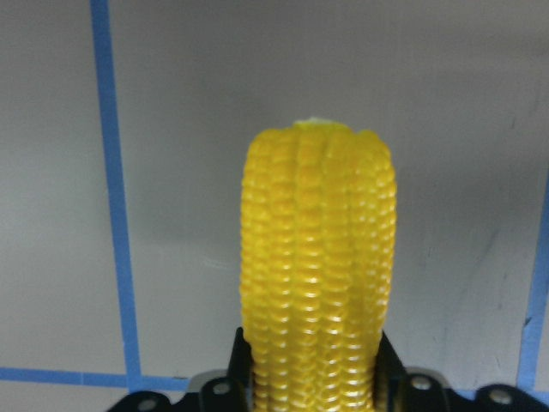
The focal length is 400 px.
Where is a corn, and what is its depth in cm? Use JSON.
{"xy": [319, 218], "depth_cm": 11.4}
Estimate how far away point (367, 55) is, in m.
0.188
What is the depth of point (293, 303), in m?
0.118
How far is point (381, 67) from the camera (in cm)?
18.9
